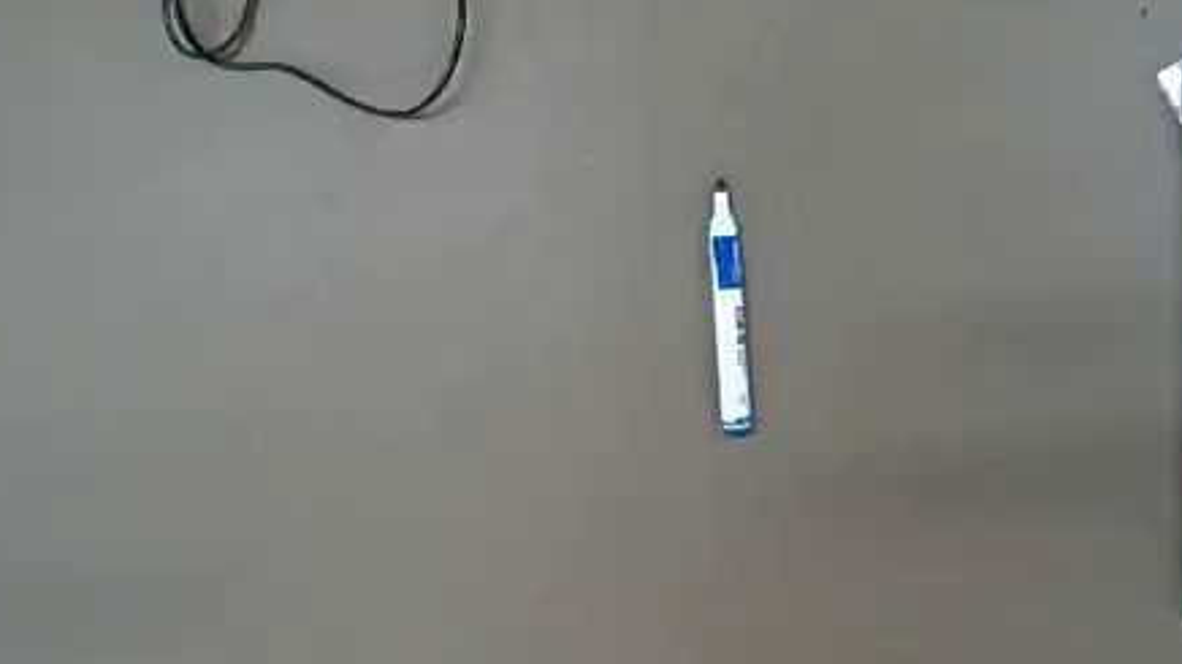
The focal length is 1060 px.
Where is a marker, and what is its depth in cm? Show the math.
Position in the image: (733, 315)
Edge pixels: (721, 179), (738, 434)
Apparent size = sqrt((738 - 721)^2 + (434 - 179)^2) = 256 px
Real size: about 13.6 cm
Depth = focal length * real size / apparent size = 1060 * 13.6 / 256 = 56.3 cm
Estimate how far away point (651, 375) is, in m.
0.576
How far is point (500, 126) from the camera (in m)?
0.563
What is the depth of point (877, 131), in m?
0.554
